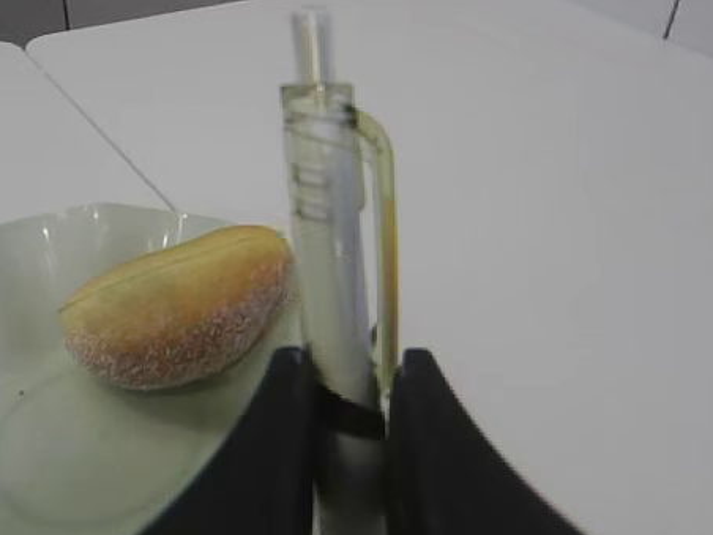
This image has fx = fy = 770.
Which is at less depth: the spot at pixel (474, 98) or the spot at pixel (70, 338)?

The spot at pixel (70, 338).

